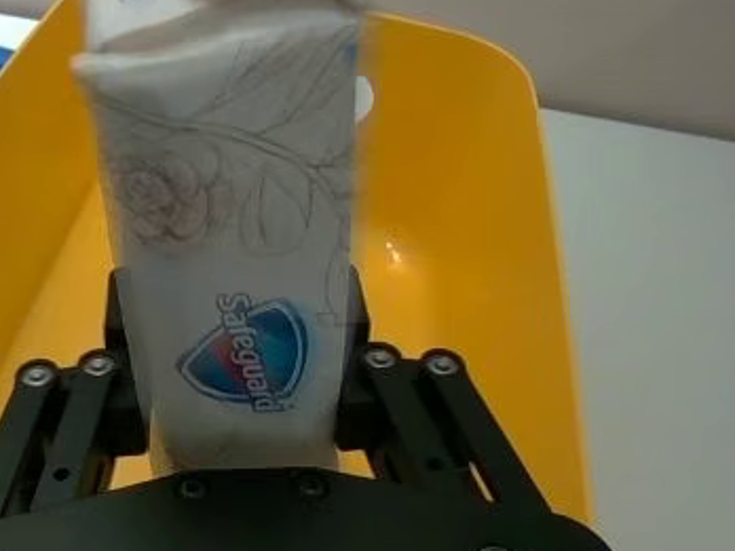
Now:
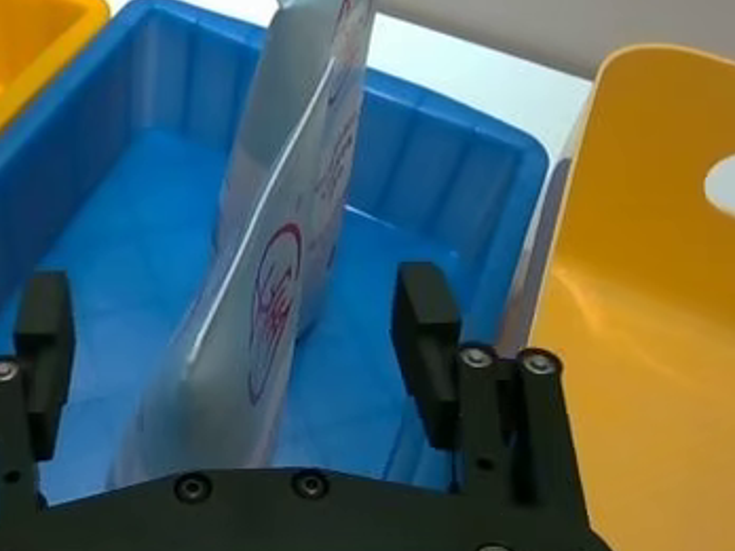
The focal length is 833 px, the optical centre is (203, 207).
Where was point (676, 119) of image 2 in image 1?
hidden
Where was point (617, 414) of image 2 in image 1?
hidden
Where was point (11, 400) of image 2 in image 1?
on the gripper
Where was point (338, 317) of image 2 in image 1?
out of view
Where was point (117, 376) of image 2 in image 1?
out of view
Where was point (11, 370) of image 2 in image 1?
on the gripper
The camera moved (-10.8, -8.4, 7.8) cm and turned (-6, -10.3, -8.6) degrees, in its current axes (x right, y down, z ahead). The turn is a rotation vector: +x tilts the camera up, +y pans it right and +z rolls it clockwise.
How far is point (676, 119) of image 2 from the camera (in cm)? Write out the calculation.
In image 1: hidden, so can't triangulate
Depth by eye ≈ 28.2 cm
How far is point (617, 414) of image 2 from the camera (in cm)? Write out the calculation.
In image 1: hidden, so can't triangulate
Depth by eye ≈ 30.7 cm
